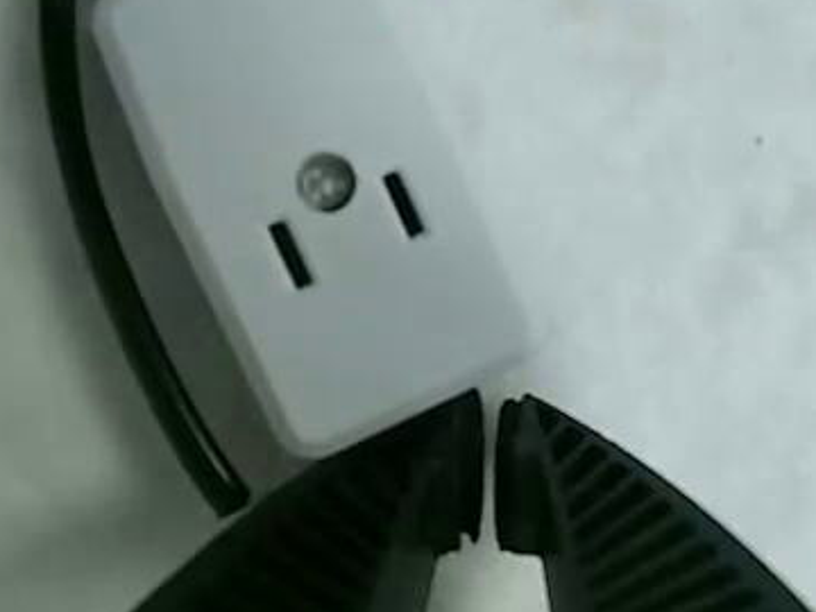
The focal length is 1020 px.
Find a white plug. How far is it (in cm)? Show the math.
Location: (291, 143)
Edges: (169, 209), (423, 88)
Size in pixels = √((423 − 169)² + (209 − 88)²) = 281 px
Actual size ≈ 2.9 cm
Distance = focal length × actual size / size in pixels = 1020 × 2.9 / 281 = 10.5 cm
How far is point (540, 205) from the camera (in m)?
0.127
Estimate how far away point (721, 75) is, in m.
0.131
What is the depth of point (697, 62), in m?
0.131
